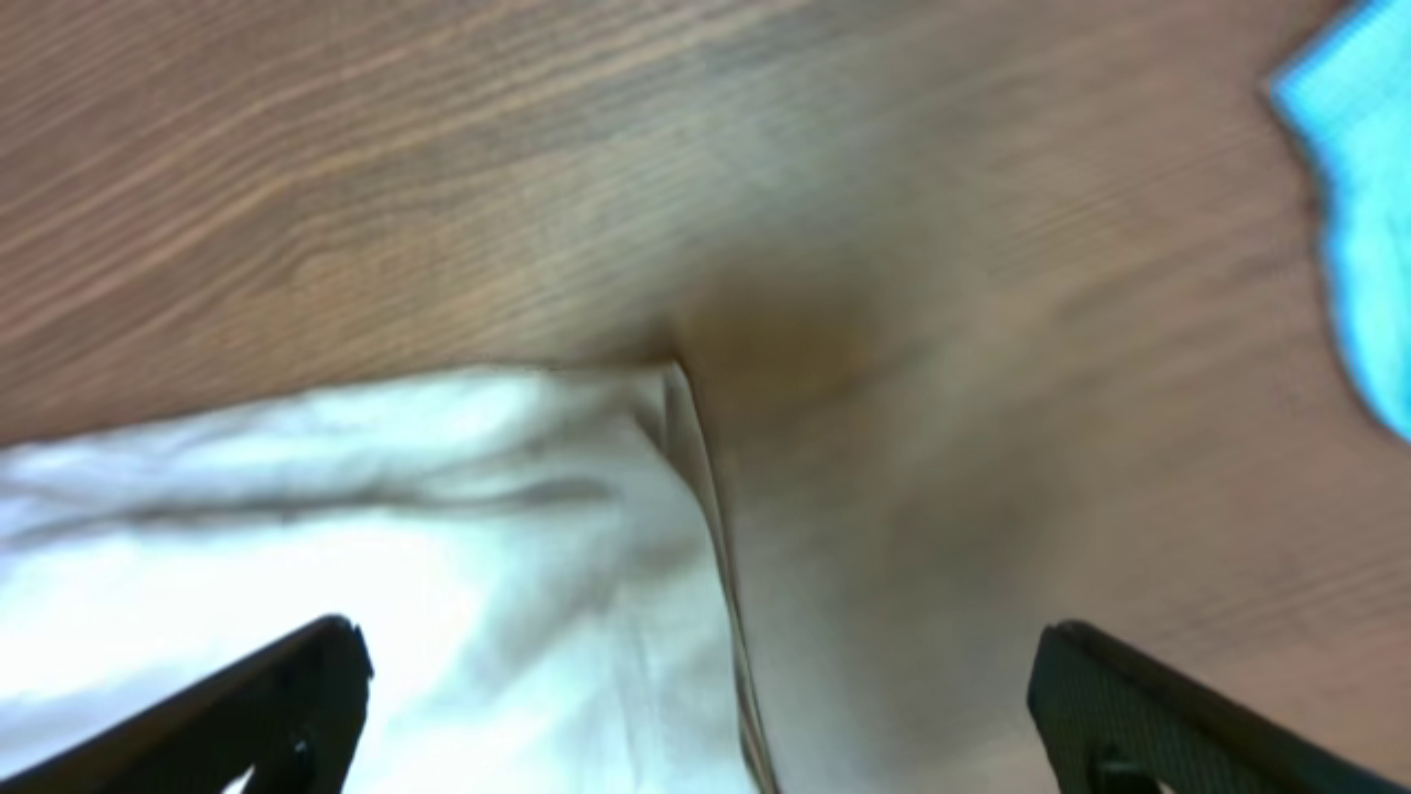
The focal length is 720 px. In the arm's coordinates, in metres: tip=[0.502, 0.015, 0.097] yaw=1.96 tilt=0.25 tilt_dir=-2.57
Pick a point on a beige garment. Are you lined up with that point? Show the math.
Beige garment: pixel (472, 506)
Where the gripper would land: (719, 453)
Gap right in the image ≈ -0.070 m
Gap up in the image ≈ -0.018 m
Image right, in the arm's axes = (cos(yaw), sin(yaw)) = (cos(1.96), sin(1.96)) = (-0.379, 0.925)
Image up, in the arm's axes = (-sin(yaw), cos(yaw)) = (-0.925, -0.379)
Move = gap right * image right + gap up * image up = -0.070 * (-0.379, 0.925) + (-0.018) * (-0.925, -0.379) = (0.043, -0.058) m
Target = tip + move = (0.502, 0.015) + (0.043, -0.058) = (0.545, -0.043) m
Length of the move = sqrt(0.043^2 + (-0.058)^2) = 0.072 m
Lined up (within 0.02 m)? 0.072 >= 0.02, so no
